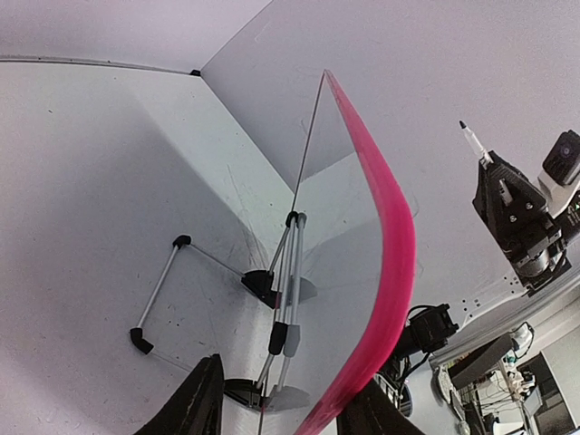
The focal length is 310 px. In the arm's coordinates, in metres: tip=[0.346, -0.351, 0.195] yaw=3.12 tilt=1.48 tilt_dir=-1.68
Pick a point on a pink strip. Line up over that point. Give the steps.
Pink strip: pixel (397, 280)
Spot straight below the gripper: (100, 426)
Error right in the picture ≈ -0.022 m (measured parallel to the ground, though from here the point appears right of the landing spot)
Error up in the picture ≈ -0.010 m (measured parallel to the ground, though from here the point appears above the landing spot)
Picture right, in the arm's axes = (cos(yaw), sin(yaw)) = (cos(3.12), sin(3.12)) = (-1.000, 0.022)
Picture up, in the arm's axes = (-sin(yaw), cos(yaw)) = (-0.022, -1.000)
Move = error right × picture right + error up × picture up = -0.022 × (-1.000, 0.022) + (-0.010) × (-0.022, -1.000) = (0.022, 0.010) m
New position = tip + move = (0.346, -0.351) + (0.022, 0.010) = (0.368, -0.341) m
Length of the move = √(0.022² + 0.010²) = 0.024 m
Lined up already (within 0.02 m)? 0.024 ≥ 0.02, so no
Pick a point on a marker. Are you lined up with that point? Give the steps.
Marker: pixel (474, 142)
Spot straight below the gripper: (100, 426)
Error right in the picture ≈ 0.086 m
Error up in the picture ≈ 0.157 m
Picture right, in the arm's axes = (cos(yaw), sin(yaw)) = (cos(3.12), sin(3.12)) = (-1.000, 0.022)
Picture up, in the arm's axes = (-sin(yaw), cos(yaw)) = (-0.022, -1.000)
Move = error right × picture right + error up × picture up = 0.086 × (-1.000, 0.022) + 0.157 × (-0.022, -1.000) = (-0.089, -0.155) m
New position = tip + move = (0.346, -0.351) + (-0.089, -0.155) = (0.257, -0.506) m
Length of the move = √((-0.089)² + (-0.155)²) = 0.179 m
Lined up (within 0.02 m)? 0.179 ≥ 0.02, so no
